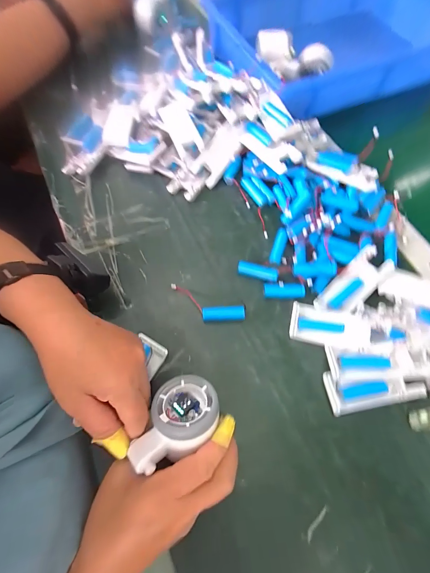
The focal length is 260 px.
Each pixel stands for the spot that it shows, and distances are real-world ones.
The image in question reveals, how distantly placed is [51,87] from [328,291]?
57.6cm

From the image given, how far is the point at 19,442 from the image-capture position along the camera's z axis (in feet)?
0.678

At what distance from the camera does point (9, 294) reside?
23.0 centimetres

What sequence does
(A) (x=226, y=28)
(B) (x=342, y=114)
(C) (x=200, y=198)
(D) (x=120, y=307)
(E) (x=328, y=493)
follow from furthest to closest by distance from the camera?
(B) (x=342, y=114), (A) (x=226, y=28), (C) (x=200, y=198), (D) (x=120, y=307), (E) (x=328, y=493)

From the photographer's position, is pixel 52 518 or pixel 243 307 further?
pixel 243 307

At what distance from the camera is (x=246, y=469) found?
0.878ft

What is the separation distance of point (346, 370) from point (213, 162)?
0.330m

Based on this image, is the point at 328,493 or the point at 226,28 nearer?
the point at 328,493

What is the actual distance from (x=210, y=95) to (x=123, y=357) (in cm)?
38.2

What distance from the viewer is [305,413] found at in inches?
11.22

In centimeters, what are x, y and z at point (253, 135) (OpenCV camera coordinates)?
(5.7, -22.4, 39.4)

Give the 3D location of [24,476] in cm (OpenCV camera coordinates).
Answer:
(-14.7, 14.7, 20.5)

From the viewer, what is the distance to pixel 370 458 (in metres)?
0.271

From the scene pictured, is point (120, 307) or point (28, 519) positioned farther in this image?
point (120, 307)

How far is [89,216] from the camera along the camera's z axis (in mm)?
376

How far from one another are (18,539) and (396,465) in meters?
0.331

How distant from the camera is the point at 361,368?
290 mm

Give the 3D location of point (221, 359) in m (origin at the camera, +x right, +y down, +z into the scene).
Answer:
(0.007, 0.085, 0.305)

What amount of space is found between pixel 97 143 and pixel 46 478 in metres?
0.421

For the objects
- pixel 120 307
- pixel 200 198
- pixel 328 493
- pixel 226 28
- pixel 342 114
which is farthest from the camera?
pixel 342 114

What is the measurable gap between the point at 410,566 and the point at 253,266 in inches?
12.64

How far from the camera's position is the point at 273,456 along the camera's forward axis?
271 millimetres

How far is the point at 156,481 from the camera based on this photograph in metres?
0.210
